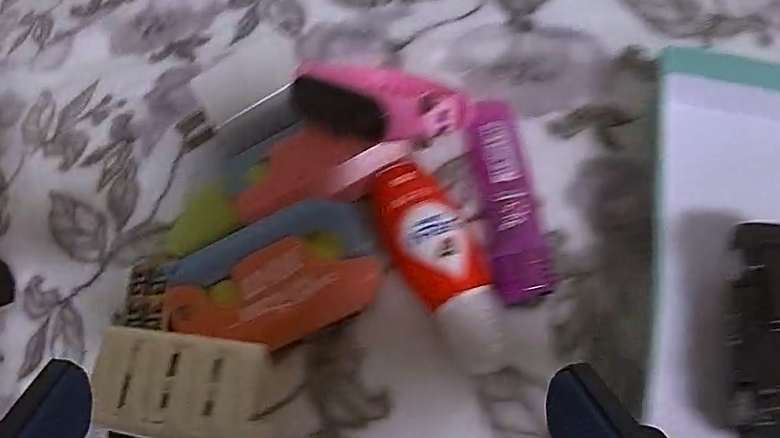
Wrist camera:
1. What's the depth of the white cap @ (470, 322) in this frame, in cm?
15.9 cm.
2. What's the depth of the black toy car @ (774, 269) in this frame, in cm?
12.2 cm.
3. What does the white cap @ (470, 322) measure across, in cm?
1.8 cm.
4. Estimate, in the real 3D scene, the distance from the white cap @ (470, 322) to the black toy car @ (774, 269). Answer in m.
0.099 m.
